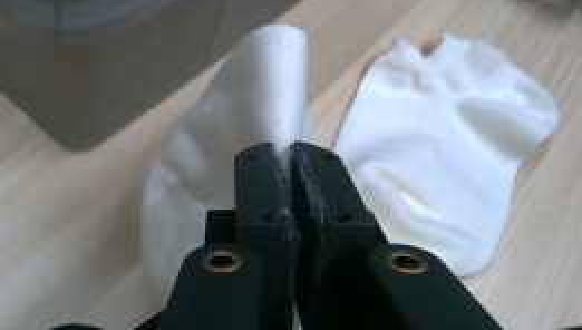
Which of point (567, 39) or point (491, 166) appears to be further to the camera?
point (567, 39)

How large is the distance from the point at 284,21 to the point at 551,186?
15.6cm

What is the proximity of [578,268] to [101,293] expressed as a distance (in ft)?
0.658

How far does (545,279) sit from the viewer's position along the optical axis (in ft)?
0.716

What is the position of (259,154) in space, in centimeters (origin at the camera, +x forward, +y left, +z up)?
(10.3, 0.7, 0.2)

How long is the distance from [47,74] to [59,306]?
0.076m

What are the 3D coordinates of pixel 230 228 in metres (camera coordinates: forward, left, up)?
(0.086, 0.011, -0.011)

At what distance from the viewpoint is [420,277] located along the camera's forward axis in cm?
7.0

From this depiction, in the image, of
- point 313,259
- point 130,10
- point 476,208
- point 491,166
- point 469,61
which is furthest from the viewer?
point 469,61

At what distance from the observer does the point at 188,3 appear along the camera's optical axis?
15.8 centimetres

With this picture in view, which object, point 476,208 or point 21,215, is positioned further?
point 476,208

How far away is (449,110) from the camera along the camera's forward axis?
253mm

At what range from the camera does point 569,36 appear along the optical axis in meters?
0.323

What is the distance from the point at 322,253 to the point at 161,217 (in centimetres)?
9.3

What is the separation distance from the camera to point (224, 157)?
13.9cm

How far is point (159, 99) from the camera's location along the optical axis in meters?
0.199

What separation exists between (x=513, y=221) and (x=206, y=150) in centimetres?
15.2

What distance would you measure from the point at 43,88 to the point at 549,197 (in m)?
0.228

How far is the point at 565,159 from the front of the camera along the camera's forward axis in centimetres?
26.1

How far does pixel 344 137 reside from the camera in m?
0.225

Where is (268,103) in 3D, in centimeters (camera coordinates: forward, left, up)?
(11.9, 0.6, 1.5)

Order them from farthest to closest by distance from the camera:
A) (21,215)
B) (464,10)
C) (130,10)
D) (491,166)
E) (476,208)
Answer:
1. (464,10)
2. (491,166)
3. (476,208)
4. (21,215)
5. (130,10)

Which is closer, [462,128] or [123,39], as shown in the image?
[123,39]
